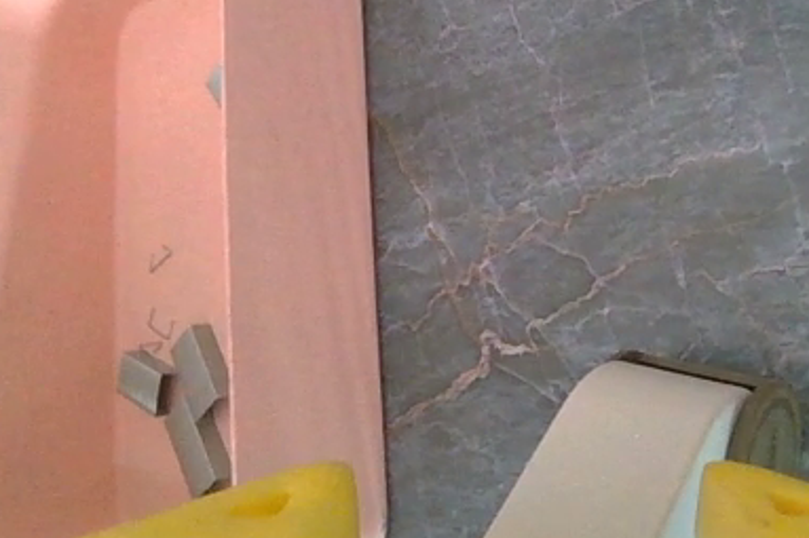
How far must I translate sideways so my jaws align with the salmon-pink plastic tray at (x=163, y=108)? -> left 11.1 cm
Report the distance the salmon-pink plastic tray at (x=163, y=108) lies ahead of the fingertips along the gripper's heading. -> 16.7 cm
